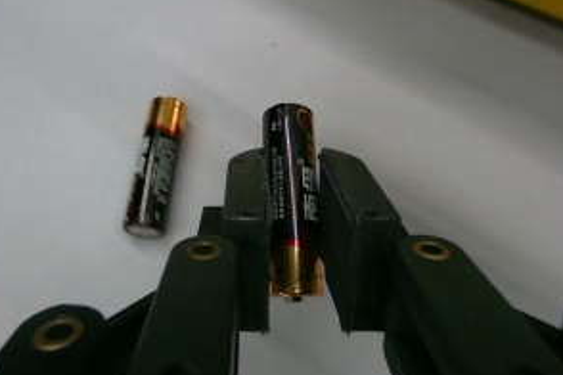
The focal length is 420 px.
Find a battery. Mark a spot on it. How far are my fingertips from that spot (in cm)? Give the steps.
Where the fingertips would meet: pixel (288, 182), depth ≈ 11.2 cm
Battery: pixel (156, 163), depth ≈ 13.5 cm
Ahead = object depth - fingertip depth = 13.5 - 11.2 = 2.3 cm
Right of the fingertips ≈ -4.1 cm
Down from the fingertips ≈ -0.5 cm
Total distance = sqrt(ahead^2 + right^2 + down^2) = sqrt(2.3^2 + (-4.1)^2 + (-0.5)^2) = 4.7 cm
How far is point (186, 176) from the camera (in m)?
0.145
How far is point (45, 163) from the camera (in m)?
0.149
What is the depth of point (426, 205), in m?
0.138
